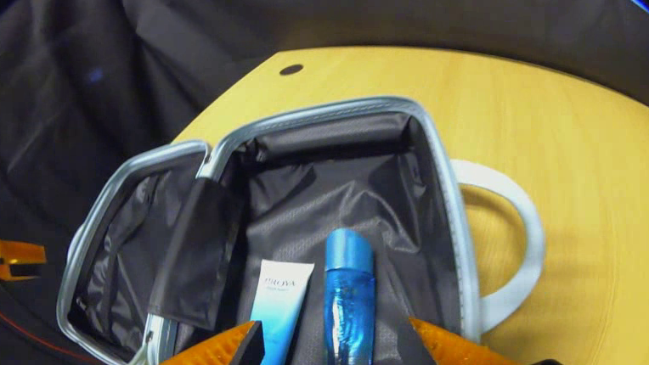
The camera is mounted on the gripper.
### Give the depth of the point at x=149, y=324 relative to the camera.
About 5.9 inches.

### How far is the point at x=309, y=261 from me, looking through this camera?
That's 9.2 inches.

### How much distance lies between the point at x=309, y=134 and the point at x=450, y=327, point to point?
Looks like 10.1 inches.

